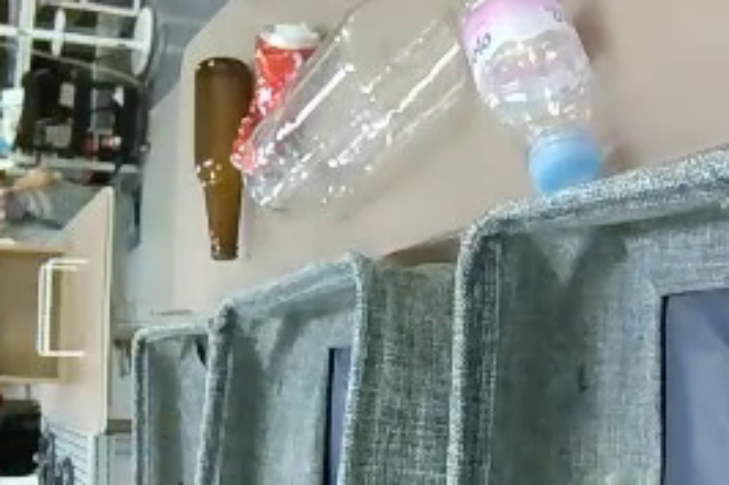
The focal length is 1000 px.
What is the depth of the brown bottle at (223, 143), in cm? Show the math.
Physical span ≈ 19.3 cm
Opposite edges: (223, 58), (223, 258)
Apparent span = 258 − 58 = 200 px
Distance = focal length × physical span ÷ apparent span = 1000 × 19.3 ÷ 200 = 96.5 cm
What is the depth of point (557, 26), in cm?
45.2
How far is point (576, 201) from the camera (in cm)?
33.8
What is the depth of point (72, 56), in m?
5.171
